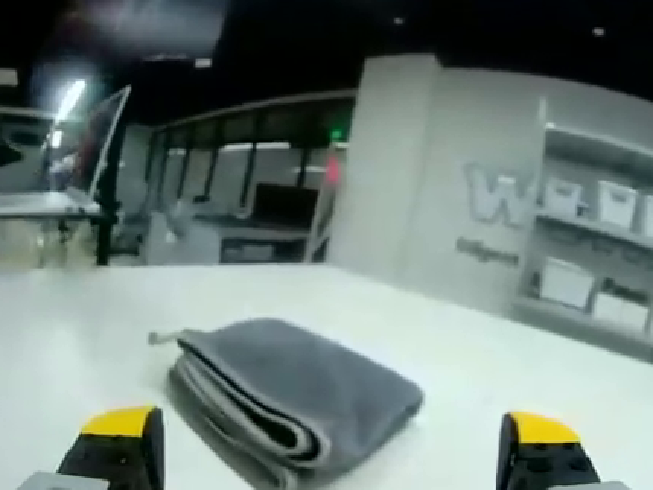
### the depth at point (503,130)? Give it in metres. Digits only.
2.34

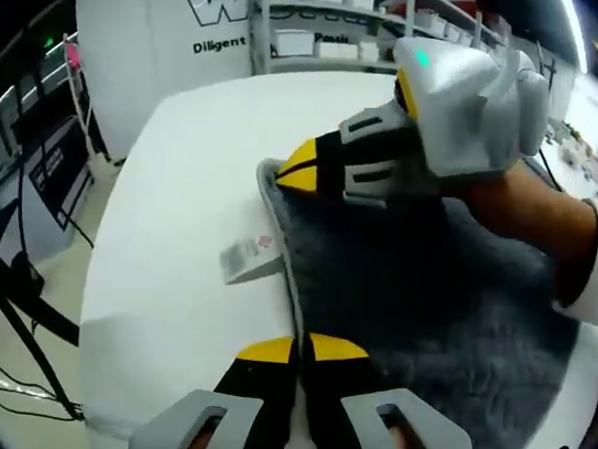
### the depth at point (356,91)? Give it in metres. Digits only.
0.56

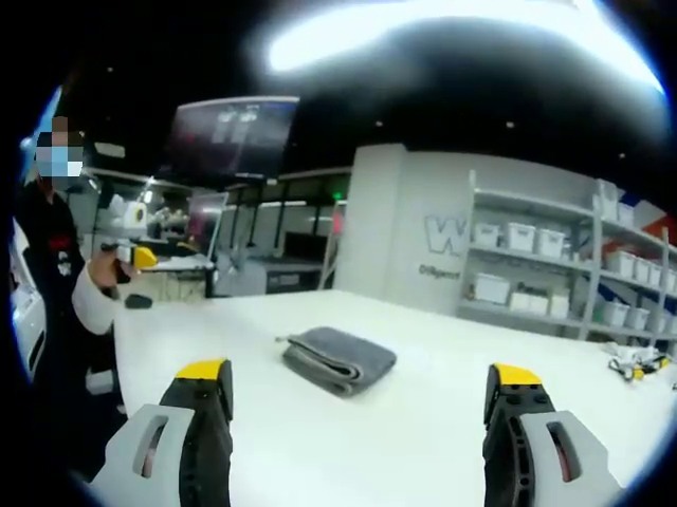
### the depth at point (364,129)? Give it in metres. Digits only.
2.99

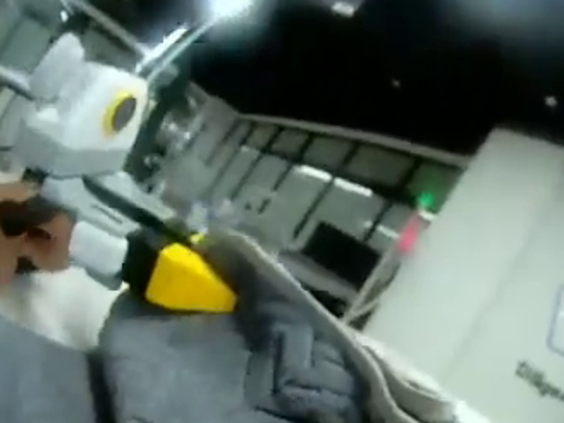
### the depth at point (351,171)? Give it in metres. Digits only.
4.46

